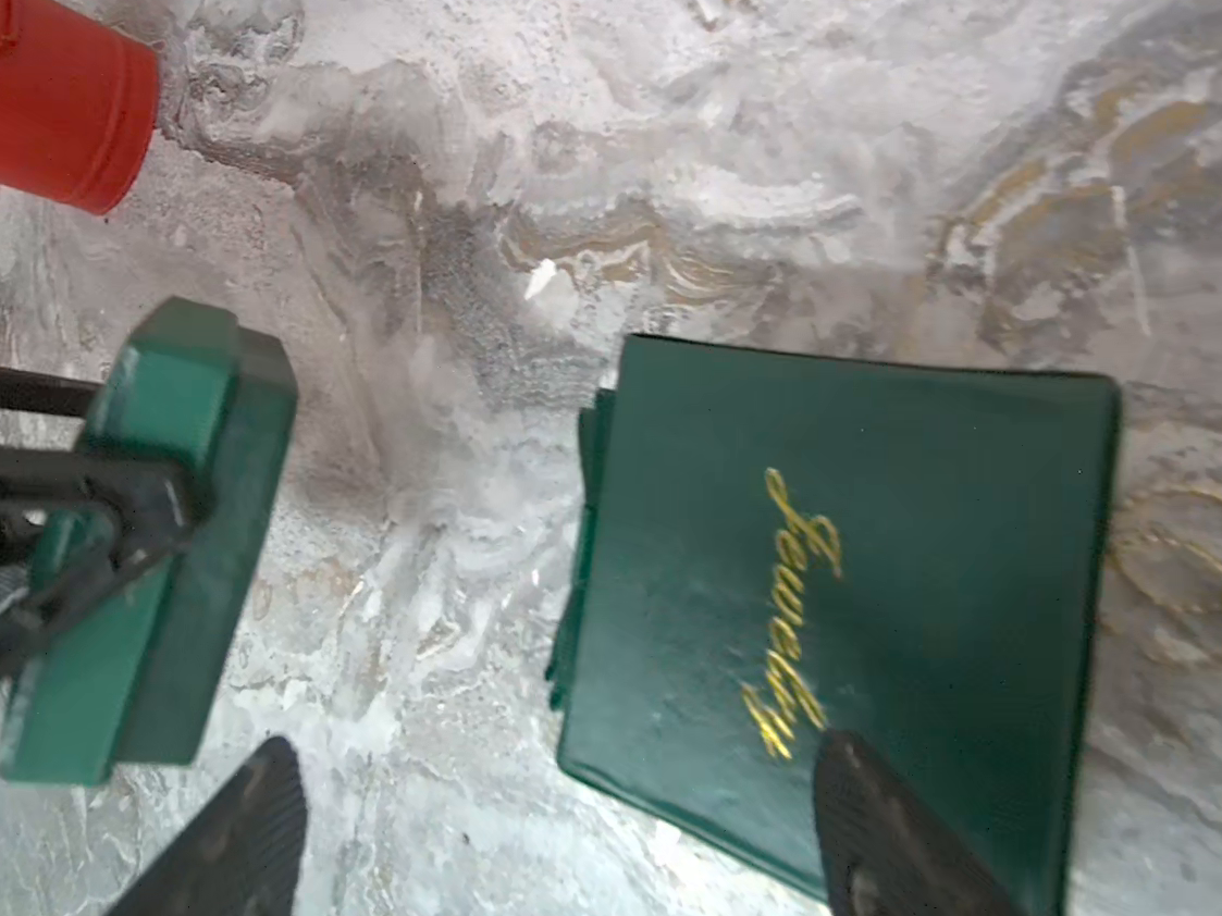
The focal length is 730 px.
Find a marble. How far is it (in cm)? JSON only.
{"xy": [1121, 47], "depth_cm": 14.1}
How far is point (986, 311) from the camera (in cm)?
14.8
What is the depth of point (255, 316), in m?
0.30
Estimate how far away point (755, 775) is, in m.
0.13
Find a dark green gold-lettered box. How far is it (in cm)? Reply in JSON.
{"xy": [838, 558], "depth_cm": 12.4}
